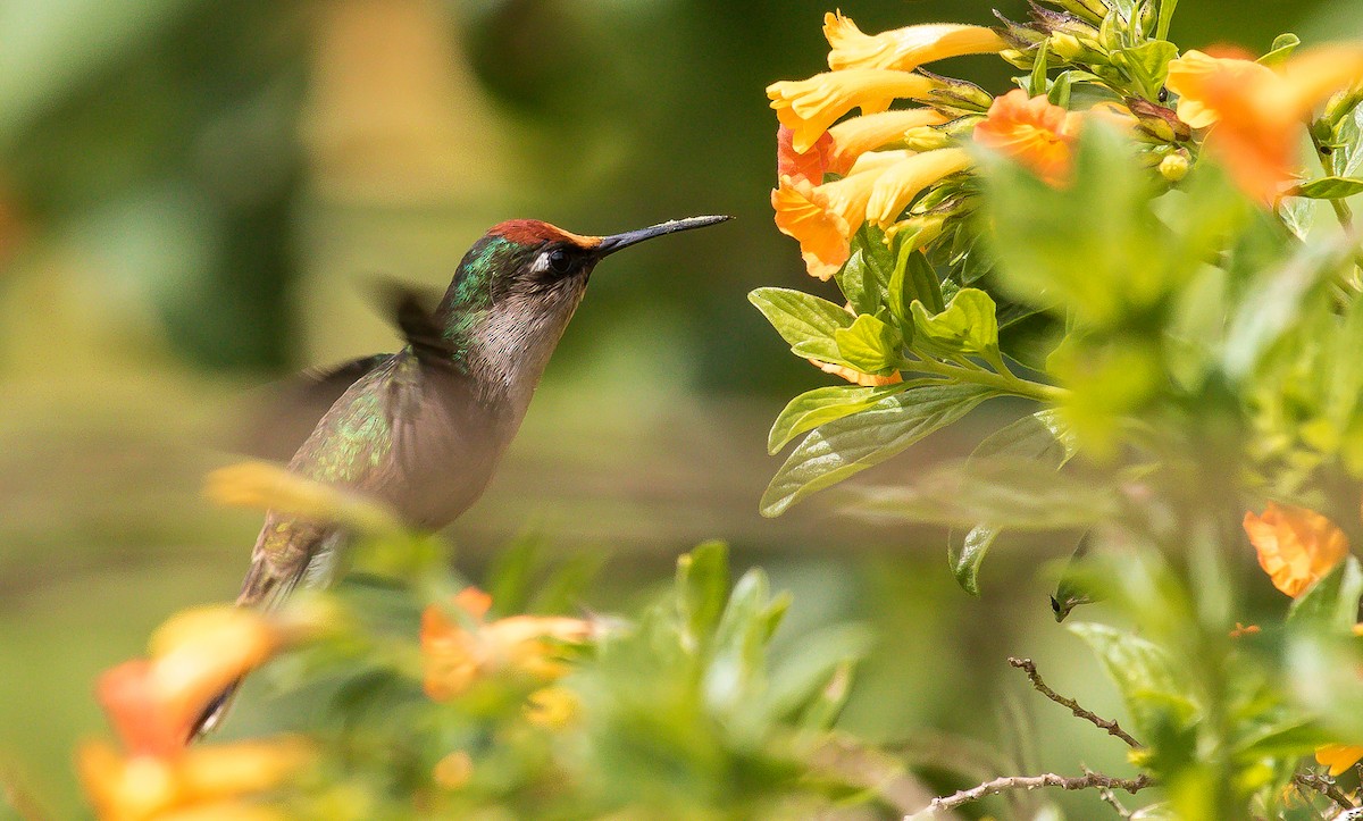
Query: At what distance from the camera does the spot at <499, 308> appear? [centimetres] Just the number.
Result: 26.8
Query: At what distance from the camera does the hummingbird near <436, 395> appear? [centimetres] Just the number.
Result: 25.8
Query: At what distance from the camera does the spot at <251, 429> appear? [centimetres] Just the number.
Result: 25.5
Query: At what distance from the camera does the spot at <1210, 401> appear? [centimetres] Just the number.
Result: 13.5
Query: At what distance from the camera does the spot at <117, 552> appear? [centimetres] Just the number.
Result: 30.3
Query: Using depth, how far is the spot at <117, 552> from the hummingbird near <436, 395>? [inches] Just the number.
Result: 2.8
